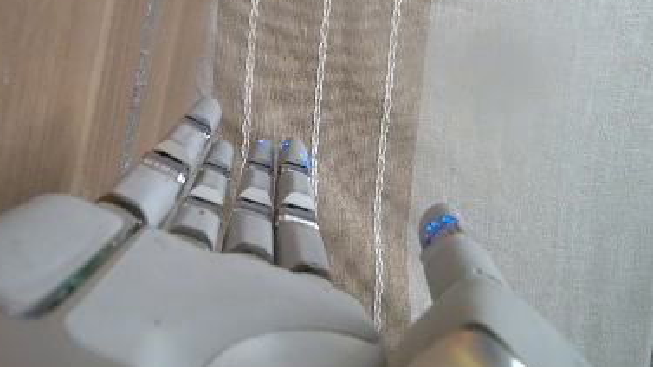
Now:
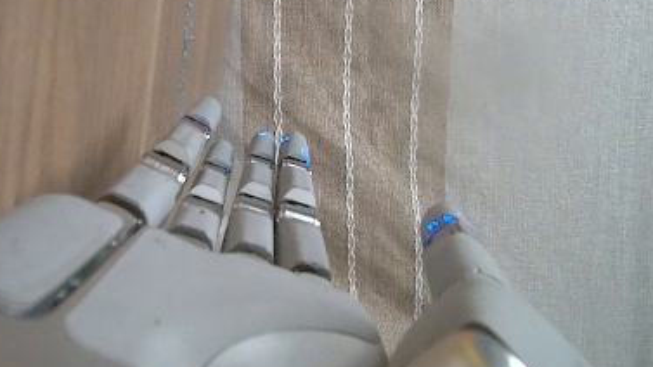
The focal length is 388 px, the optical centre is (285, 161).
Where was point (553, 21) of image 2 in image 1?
[520, 75]
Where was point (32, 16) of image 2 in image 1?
out of view
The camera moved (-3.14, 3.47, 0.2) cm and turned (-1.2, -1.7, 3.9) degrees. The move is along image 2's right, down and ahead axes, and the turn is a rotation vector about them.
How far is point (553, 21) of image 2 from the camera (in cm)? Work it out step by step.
Match in image 1: (520, 75)
Lens distortion: small, but non-square pixels can throw off triangulation
Depth ≈ 58.0 cm
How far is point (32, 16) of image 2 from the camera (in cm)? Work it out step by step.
Match in image 1: out of view, so can't triangulate
Depth ≈ 11.0 cm
